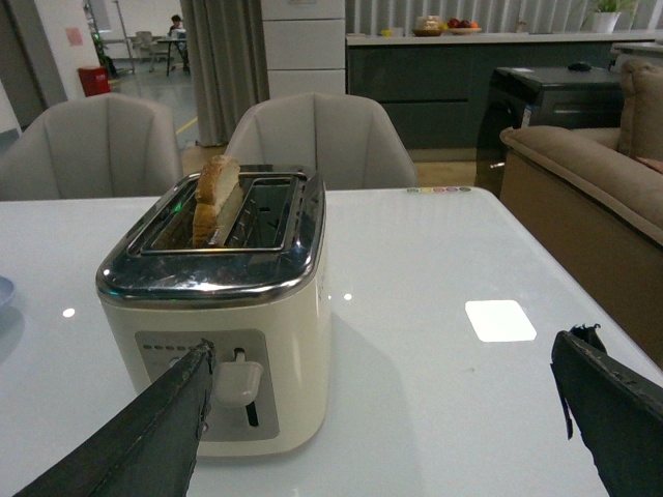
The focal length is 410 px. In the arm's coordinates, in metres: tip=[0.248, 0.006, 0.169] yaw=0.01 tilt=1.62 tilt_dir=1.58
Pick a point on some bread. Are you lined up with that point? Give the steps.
Bread: at (215, 198)
Spot straight below the gripper: below the image
Gap right in the image: about -0.106 m
Gap up in the image: about 0.238 m
Image right, in the arm's axes = (cos(yaw), sin(yaw)) = (cos(0.01), sin(0.01)) = (1.000, 0.010)
Image up, in the arm's axes = (-sin(yaw), cos(yaw)) = (-0.010, 1.000)
Move = gap right * image right + gap up * image up = -0.106 * (1.000, 0.010) + 0.238 * (-0.010, 1.000) = (-0.108, 0.237) m
Goal = tip + move = (0.248, 0.006) + (-0.108, 0.237) = (0.140, 0.243) m
Distance to move = sqrt((-0.108)^2 + 0.237^2) = 0.260 m
Lined up (within 0.02 m)? 0.260 >= 0.02, so no
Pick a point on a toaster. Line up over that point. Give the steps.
Toaster: at (219, 312)
Spot straight below the gripper: below the image
Gap right in the image: about -0.079 m
Gap up in the image: about 0.123 m
Image right, in the arm's axes = (cos(yaw), sin(yaw)) = (cos(0.01), sin(0.01)) = (1.000, 0.010)
Image up, in the arm's axes = (-sin(yaw), cos(yaw)) = (-0.010, 1.000)
Move = gap right * image right + gap up * image up = -0.079 * (1.000, 0.010) + 0.123 * (-0.010, 1.000) = (-0.080, 0.122) m
Goal = tip + move = (0.248, 0.006) + (-0.080, 0.122) = (0.168, 0.128) m
Distance to move = sqrt((-0.080)^2 + 0.122^2) = 0.146 m
Lined up before the move (within 0.02 m)? 0.146 >= 0.02, so no
